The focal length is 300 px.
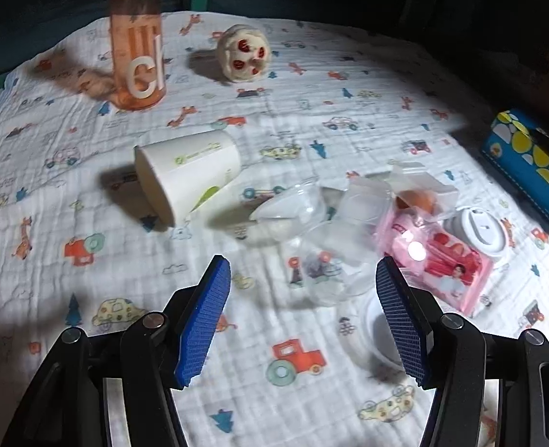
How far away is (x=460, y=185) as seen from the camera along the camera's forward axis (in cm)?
34.6

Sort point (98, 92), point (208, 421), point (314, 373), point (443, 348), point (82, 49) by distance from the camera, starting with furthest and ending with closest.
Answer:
point (82, 49), point (98, 92), point (314, 373), point (208, 421), point (443, 348)

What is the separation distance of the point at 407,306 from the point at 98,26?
0.625m

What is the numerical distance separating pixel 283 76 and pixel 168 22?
25.8cm

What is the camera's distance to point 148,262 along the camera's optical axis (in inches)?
9.44

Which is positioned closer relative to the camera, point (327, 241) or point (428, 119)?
point (327, 241)

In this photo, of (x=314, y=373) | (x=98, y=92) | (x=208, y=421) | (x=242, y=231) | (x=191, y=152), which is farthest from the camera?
(x=98, y=92)

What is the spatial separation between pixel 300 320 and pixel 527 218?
0.367 meters

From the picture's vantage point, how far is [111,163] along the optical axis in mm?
295

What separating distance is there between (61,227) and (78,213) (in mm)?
23

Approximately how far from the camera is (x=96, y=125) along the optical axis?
12.85 inches

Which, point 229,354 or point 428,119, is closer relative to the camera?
point 229,354

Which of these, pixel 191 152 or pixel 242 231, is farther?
pixel 242 231

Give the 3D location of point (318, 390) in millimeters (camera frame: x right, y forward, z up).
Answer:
(29, 195, -125)

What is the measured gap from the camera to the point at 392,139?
384 millimetres

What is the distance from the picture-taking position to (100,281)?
8.70 inches

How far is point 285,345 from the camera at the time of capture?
0.215 meters

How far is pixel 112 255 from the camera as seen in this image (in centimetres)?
23.7

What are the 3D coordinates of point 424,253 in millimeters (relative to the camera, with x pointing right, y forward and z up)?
(147, 269, -33)

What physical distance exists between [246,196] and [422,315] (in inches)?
9.19

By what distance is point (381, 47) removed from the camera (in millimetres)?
590

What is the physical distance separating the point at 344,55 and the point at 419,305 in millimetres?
605

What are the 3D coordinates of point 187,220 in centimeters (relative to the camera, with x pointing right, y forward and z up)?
(-8.1, 27.0, 0.2)
